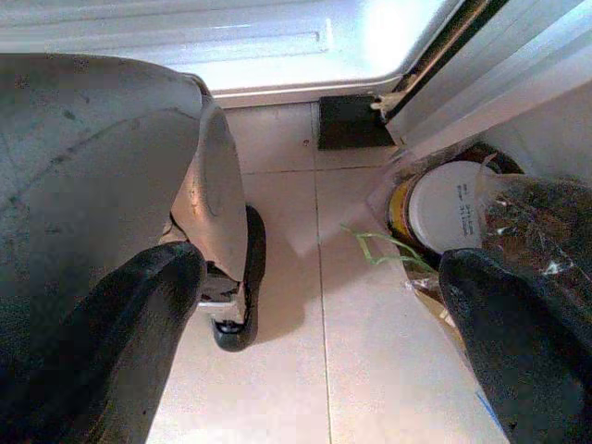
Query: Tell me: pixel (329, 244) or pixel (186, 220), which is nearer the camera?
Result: pixel (186, 220)
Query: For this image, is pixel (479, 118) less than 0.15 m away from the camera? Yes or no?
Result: No.
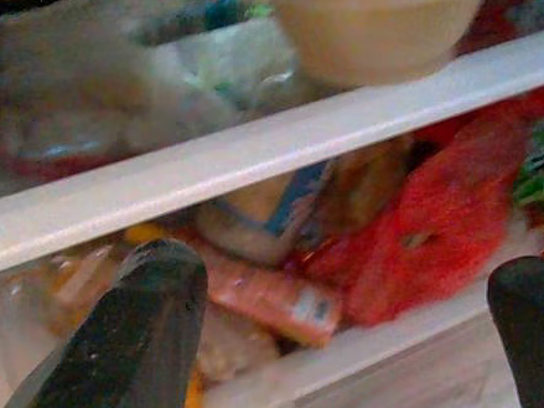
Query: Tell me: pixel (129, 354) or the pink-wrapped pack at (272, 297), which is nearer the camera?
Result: pixel (129, 354)
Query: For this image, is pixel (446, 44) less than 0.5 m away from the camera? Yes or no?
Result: Yes.
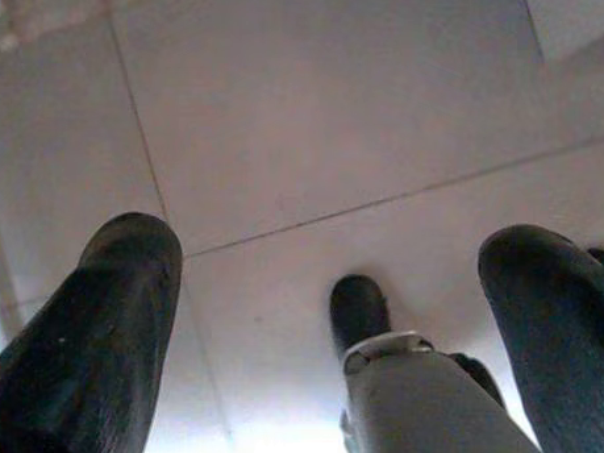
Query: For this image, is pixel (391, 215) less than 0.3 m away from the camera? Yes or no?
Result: No.
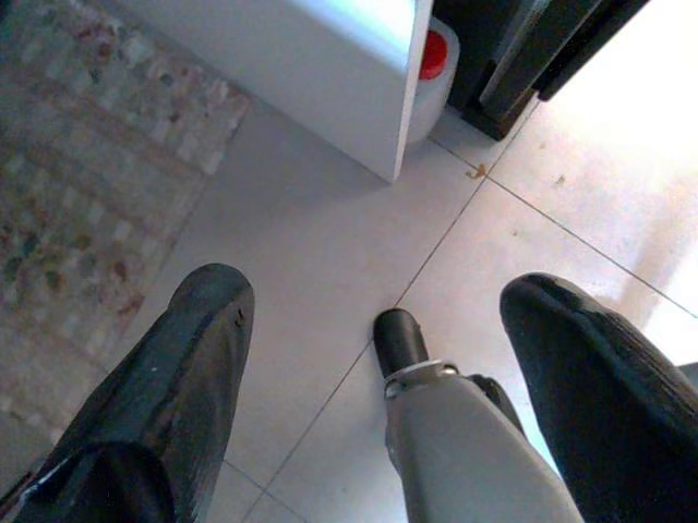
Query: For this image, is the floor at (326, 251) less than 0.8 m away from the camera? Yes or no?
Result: Yes.
